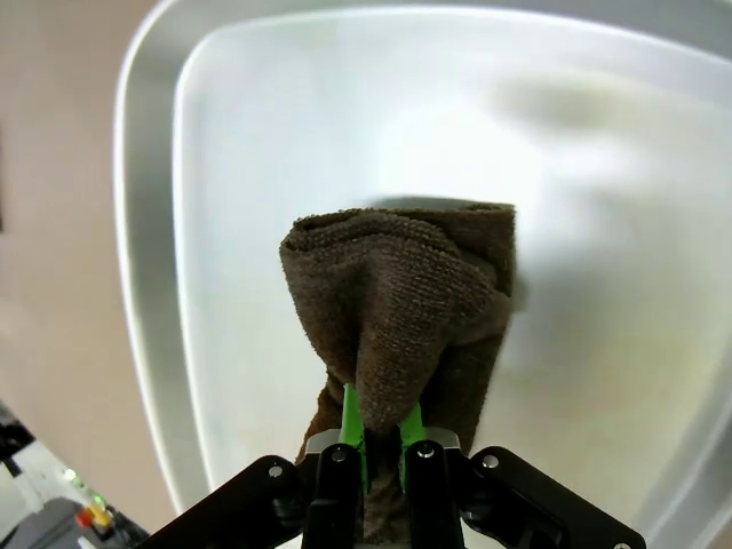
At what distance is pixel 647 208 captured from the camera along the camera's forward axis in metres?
0.111

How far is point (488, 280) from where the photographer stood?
0.117 metres

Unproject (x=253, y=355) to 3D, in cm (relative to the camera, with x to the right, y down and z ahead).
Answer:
(-5.4, 3.5, 19.4)

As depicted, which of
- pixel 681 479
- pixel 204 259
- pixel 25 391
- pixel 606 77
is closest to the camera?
pixel 606 77

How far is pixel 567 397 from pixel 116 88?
267mm

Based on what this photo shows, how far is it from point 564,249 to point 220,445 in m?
0.213

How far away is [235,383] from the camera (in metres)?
0.205

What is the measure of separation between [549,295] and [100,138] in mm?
246

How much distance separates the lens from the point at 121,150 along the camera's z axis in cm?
15.9

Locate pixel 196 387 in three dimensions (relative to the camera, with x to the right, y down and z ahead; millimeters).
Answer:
(-97, 60, 219)

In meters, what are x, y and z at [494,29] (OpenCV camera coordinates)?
(0.042, -0.082, 0.113)

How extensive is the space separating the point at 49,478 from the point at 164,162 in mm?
757

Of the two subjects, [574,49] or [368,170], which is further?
[368,170]

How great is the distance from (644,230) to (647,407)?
68 millimetres

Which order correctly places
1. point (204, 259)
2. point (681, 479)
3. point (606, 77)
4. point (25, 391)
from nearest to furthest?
point (606, 77)
point (681, 479)
point (204, 259)
point (25, 391)

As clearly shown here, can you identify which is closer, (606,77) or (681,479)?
(606,77)

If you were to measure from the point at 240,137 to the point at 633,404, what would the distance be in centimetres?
18.9

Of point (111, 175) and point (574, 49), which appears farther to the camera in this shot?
point (111, 175)

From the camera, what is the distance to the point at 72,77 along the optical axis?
0.657ft

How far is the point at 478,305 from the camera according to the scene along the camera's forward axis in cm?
11.4

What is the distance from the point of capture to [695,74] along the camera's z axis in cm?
9.0

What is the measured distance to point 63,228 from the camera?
0.243 metres

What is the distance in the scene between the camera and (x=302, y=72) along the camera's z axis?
0.144 meters
